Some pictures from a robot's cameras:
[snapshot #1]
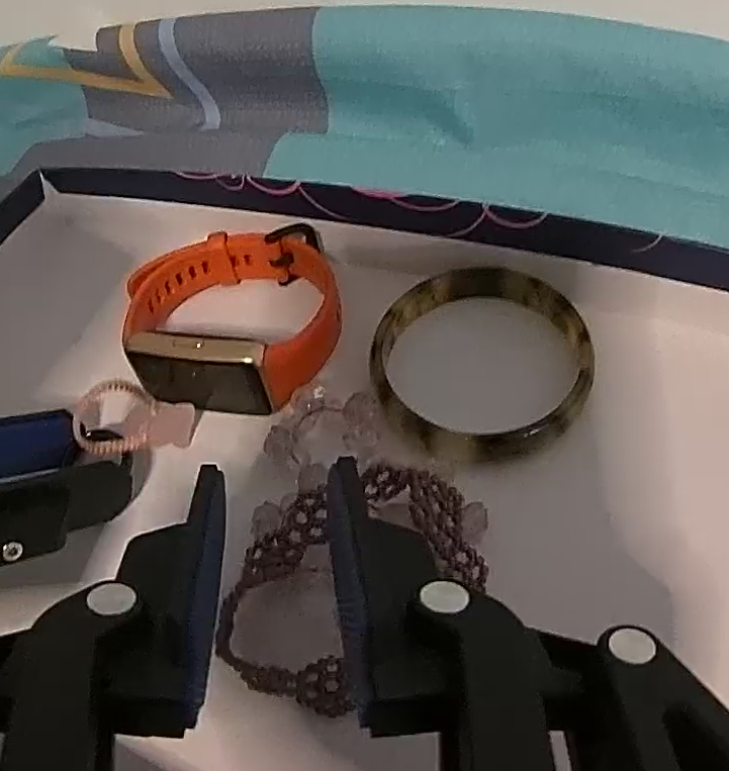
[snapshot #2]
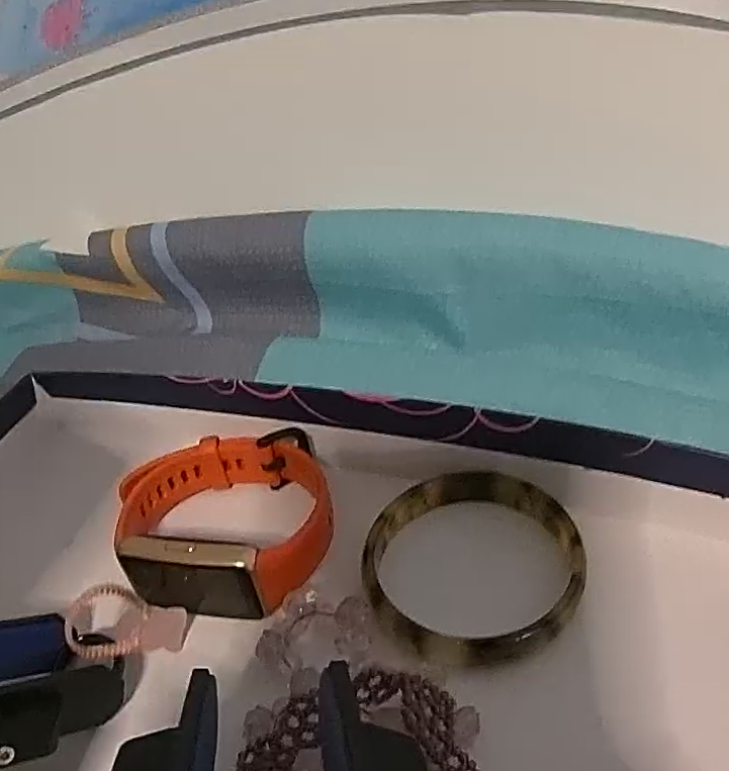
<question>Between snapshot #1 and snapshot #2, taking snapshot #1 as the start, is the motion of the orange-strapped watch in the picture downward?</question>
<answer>Yes</answer>
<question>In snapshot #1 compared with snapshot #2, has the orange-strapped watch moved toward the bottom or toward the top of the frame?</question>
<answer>Toward the top</answer>
